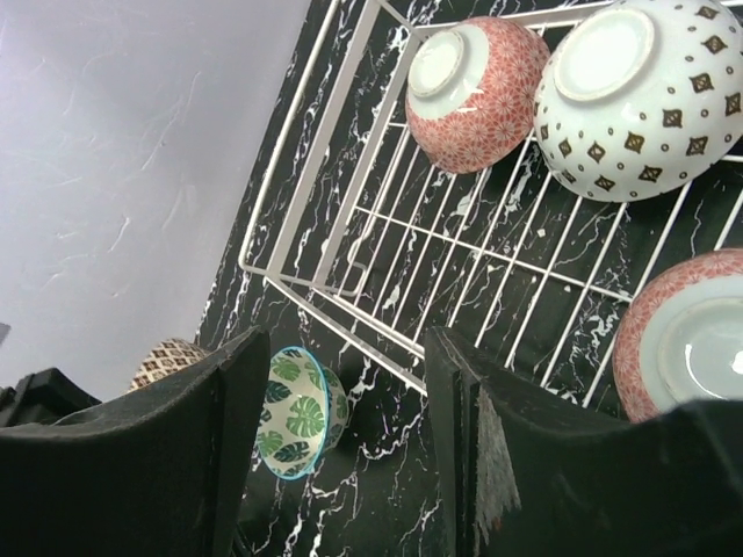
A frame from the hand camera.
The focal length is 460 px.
Operator: In camera depth, does carrying the white bowl near (639, 113) to the dish rack near (331, 296) take it farther from the lens or closer to the lens?
Robot: farther
Operator: The white bowl near (639, 113) moves left: farther from gripper?
Robot: no
Operator: To head to the dish rack near (331, 296), should the white bowl near (639, 113) move down or up in the image?
Robot: down
Operator: Based on the image, should the gripper go right or left to steer clear of the pink bowl near (476, 72)?
Robot: left
Operator: To bring the white bowl near (639, 113) to the dish rack near (331, 296), is the motion to the right or to the left in the image?
Robot: left
Operator: Picture-wise, is the dish rack near (331, 296) up or down from the pink bowl near (476, 72)?
Robot: down
Operator: Is advancing the gripper 40 cm too little to take its fingertips up to the pink bowl near (476, 72)?
Robot: no
